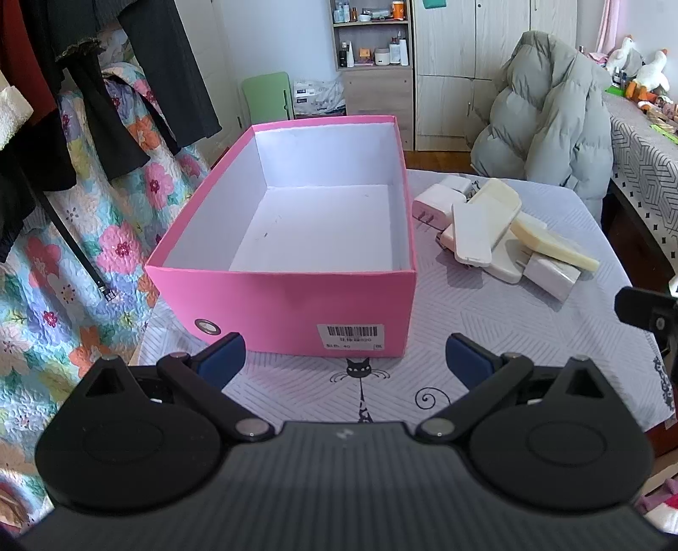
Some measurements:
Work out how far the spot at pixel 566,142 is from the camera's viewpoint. ~0.65 metres
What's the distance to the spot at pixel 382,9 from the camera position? ~1.55 metres
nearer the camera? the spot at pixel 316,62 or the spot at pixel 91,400 The spot at pixel 91,400
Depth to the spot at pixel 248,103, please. ~2.23 metres
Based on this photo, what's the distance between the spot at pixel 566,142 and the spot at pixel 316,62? ~1.88 metres
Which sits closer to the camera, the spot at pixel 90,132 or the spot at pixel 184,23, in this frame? The spot at pixel 90,132
